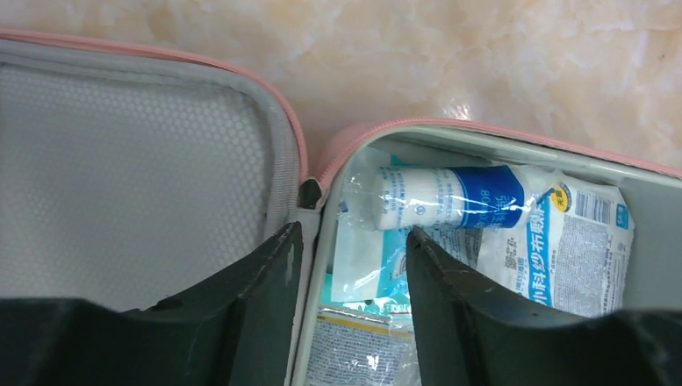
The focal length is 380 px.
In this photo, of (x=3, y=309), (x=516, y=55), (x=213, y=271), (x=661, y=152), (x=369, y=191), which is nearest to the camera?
(x=3, y=309)

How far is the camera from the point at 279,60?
0.230 m

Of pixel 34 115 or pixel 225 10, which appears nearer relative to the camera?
pixel 34 115

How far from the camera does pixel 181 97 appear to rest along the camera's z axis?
0.162 meters

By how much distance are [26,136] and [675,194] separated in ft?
1.097

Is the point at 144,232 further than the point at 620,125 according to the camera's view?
No

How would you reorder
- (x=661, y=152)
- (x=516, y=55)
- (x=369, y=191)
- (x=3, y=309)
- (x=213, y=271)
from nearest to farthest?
(x=3, y=309) < (x=213, y=271) < (x=369, y=191) < (x=516, y=55) < (x=661, y=152)

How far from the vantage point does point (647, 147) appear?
0.882 ft

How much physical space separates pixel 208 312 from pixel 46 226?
0.171 metres

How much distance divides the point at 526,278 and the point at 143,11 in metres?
0.269

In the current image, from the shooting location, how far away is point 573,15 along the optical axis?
9.75 inches

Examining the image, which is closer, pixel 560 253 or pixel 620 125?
pixel 560 253

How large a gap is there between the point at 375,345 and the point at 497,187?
0.124 metres

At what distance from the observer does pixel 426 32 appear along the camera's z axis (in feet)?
0.781

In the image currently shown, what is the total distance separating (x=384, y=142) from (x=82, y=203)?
6.38 inches

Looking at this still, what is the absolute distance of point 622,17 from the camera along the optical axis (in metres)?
0.252

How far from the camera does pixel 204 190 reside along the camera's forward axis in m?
0.162

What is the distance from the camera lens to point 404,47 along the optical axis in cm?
23.8

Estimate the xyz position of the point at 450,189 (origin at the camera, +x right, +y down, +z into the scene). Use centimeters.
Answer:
(5.5, -0.2, 18.9)

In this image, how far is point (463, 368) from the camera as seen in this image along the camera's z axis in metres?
0.071

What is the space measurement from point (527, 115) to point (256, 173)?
0.195 metres

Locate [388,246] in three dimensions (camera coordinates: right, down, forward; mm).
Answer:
(27, 30, 213)

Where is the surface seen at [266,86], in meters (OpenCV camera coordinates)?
(-0.030, -0.043, 0.154)
